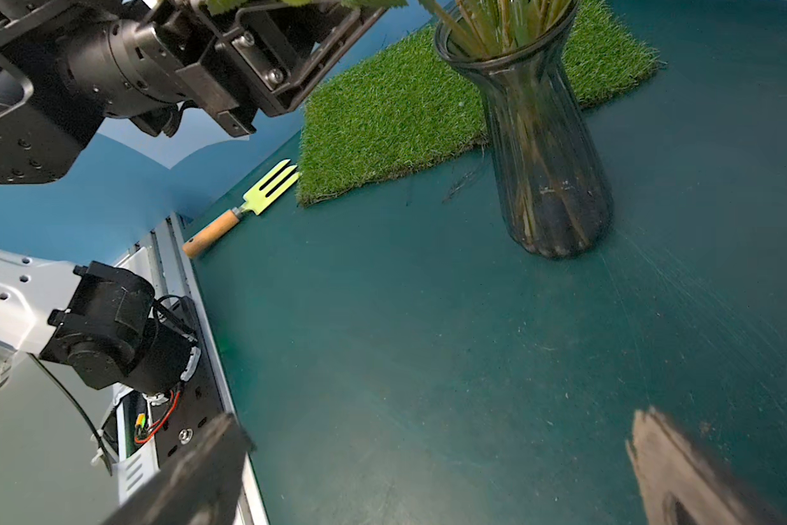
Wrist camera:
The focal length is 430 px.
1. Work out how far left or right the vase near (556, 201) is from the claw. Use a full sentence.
To line the gripper up with the vase, it needs to move 0.104m right.
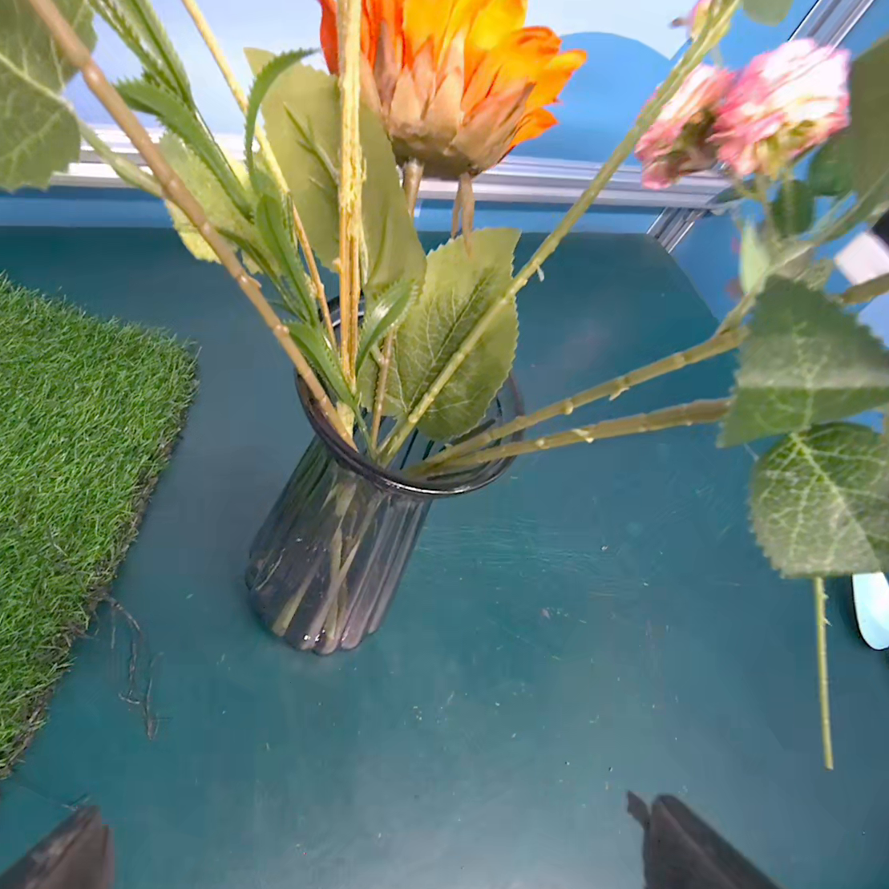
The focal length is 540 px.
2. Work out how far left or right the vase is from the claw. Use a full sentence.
To line the gripper up with the vase, it needs to move 0.021m left.
